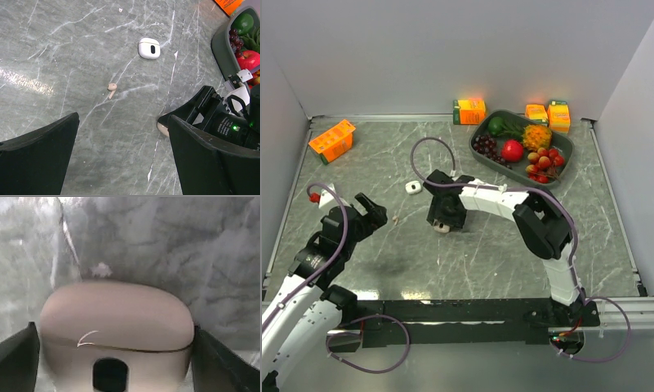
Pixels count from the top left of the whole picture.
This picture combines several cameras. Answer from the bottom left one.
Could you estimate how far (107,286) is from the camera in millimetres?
137

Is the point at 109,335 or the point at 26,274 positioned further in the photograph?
the point at 26,274

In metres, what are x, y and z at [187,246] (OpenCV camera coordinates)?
(0.019, -0.016, 0.129)

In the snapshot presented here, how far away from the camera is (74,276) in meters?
0.15

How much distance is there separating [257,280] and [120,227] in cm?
4.8

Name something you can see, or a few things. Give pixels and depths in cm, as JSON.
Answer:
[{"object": "beige charging case", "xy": [114, 334], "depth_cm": 12.9}]

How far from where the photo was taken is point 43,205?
131 millimetres

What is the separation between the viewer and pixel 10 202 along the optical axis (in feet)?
0.44

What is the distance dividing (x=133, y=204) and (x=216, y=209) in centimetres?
2.5

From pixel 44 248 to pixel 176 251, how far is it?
48mm

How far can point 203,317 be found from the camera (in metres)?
0.14

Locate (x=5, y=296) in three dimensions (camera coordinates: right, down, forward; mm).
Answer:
(-51, 1, 160)

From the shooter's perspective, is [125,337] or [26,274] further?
[26,274]

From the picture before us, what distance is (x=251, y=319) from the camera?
0.459 feet

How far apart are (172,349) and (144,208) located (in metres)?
0.05

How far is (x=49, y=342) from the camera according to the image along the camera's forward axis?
0.439ft

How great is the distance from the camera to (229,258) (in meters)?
0.13
